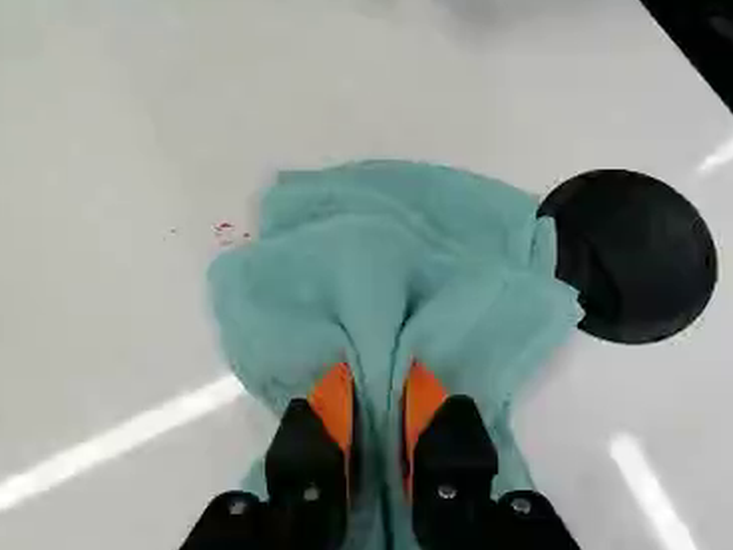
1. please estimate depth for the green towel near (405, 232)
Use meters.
About 0.20 m.
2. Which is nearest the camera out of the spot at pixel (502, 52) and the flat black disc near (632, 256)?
That would be the flat black disc near (632, 256).
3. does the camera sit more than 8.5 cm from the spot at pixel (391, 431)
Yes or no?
yes
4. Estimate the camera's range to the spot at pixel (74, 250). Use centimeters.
24 cm or so.
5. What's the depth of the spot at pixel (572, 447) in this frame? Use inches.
Its depth is about 8 in.
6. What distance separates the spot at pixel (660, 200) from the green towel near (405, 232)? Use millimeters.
I get 137 mm.
